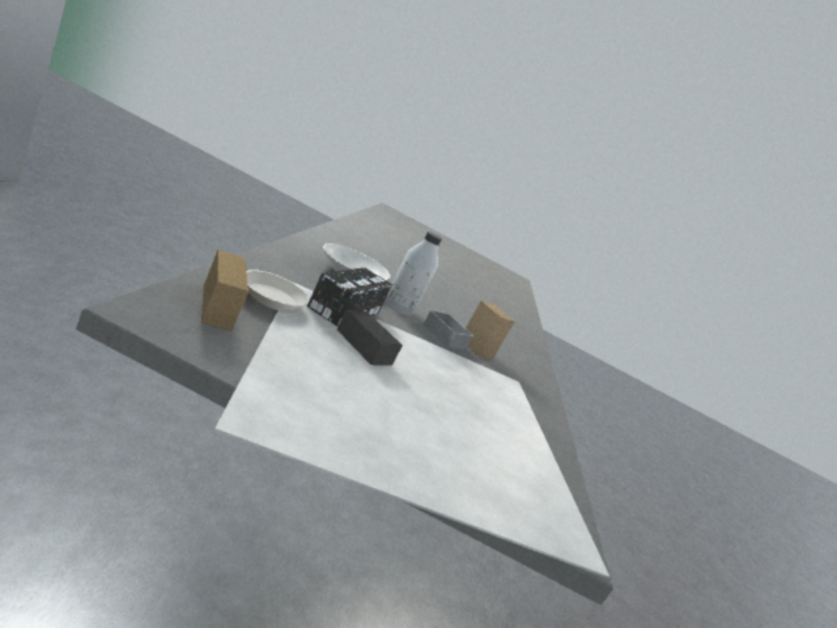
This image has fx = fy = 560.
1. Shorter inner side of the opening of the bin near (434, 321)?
5 centimetres.
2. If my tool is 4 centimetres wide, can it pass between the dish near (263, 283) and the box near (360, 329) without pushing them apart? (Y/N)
Y.
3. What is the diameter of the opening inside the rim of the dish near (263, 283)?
9 centimetres.
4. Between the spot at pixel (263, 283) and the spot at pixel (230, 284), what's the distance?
18 centimetres.
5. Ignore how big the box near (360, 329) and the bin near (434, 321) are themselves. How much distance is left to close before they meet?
20 centimetres.
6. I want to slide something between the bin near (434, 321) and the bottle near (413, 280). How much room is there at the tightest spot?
3 centimetres.
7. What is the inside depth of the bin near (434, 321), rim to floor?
3 centimetres.
